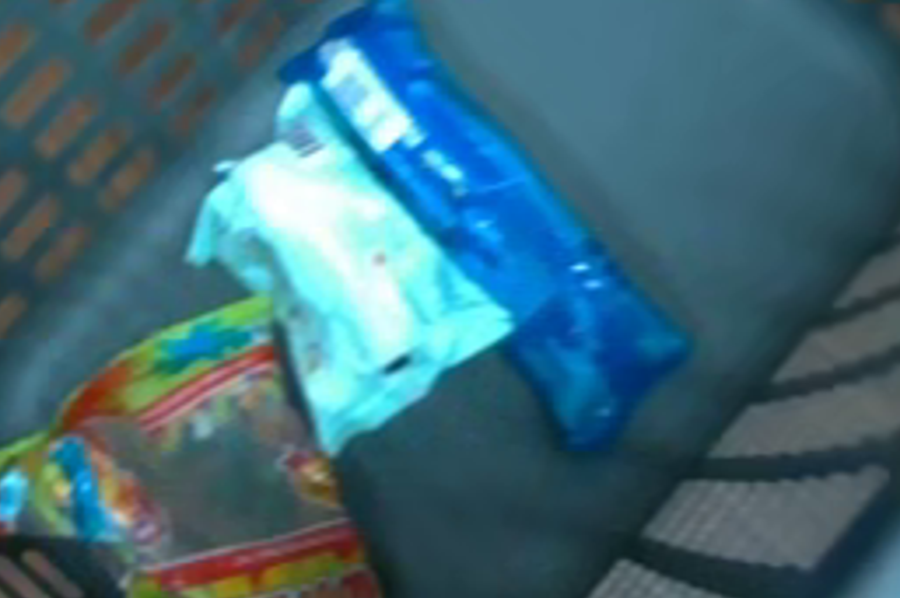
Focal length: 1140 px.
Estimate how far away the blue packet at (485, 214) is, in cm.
42.5
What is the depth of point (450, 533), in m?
0.433
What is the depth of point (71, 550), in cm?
40.7
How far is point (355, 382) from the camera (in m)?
0.392
